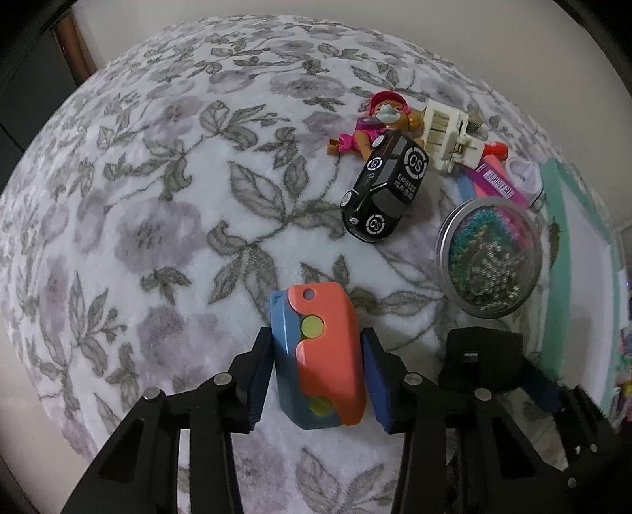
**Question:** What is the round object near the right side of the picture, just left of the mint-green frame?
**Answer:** It is a round clear-topped container filled with small colourful and silvery beads or bits.

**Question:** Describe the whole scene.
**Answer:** A surface covered with a floral cloth in grey and white tones holds a few small items, mostly gathered toward the right. They include a black toy car, a small figure in pink, a round container of tiny pieces and a mint-green framed board. At the bottom, black gripper fingers are positioned on either side of an orange and blue object.

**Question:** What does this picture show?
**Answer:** It shows a black gripper reaching around an orange and blue item on a flower-patterned cloth, with several small toys and other items nearby.

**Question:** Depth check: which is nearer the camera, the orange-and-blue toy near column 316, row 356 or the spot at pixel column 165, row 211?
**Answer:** The orange-and-blue toy near column 316, row 356

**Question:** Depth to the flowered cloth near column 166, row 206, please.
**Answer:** 5.5in

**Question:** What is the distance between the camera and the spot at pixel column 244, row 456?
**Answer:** 4.1in

